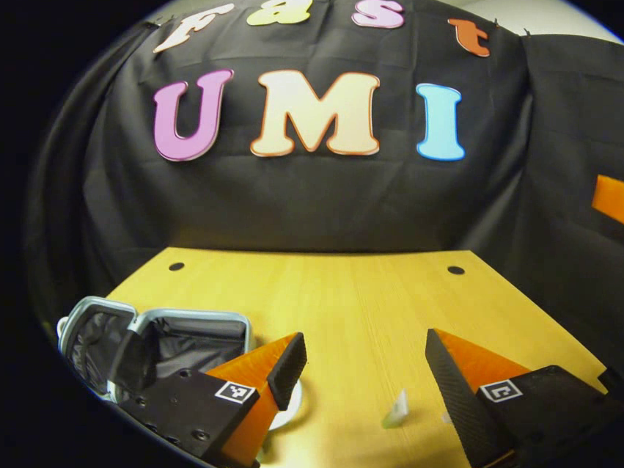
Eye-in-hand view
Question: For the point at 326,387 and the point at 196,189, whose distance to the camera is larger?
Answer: point at 196,189

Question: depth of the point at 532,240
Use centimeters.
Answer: 53.4

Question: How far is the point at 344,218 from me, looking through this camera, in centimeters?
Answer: 67.3

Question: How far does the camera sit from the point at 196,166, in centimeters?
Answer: 61.8

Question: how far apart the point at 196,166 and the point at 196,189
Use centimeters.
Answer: 7.8

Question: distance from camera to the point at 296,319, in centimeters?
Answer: 43.1

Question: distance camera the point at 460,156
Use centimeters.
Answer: 56.7

